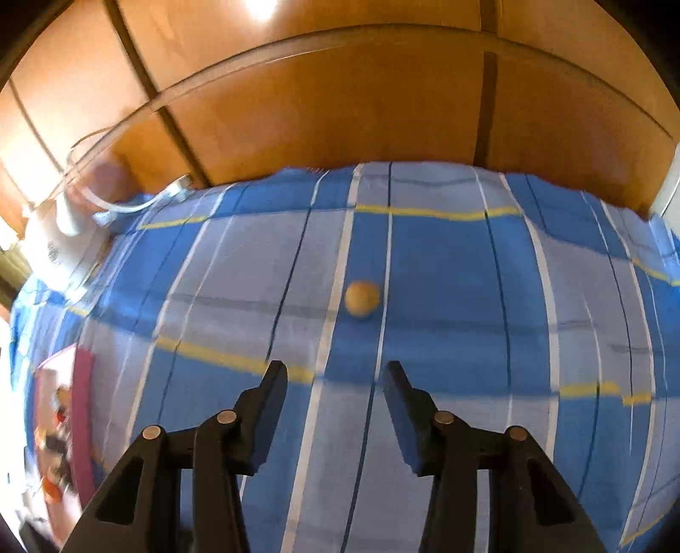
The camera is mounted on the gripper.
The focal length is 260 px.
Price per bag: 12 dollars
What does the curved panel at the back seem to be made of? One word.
Wood
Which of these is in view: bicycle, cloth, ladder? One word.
Cloth
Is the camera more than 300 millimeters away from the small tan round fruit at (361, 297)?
no
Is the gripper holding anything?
No, it's empty.
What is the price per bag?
12 dollars
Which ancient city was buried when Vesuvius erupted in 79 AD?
The Roman city of Pompeii was buried by the eruption.
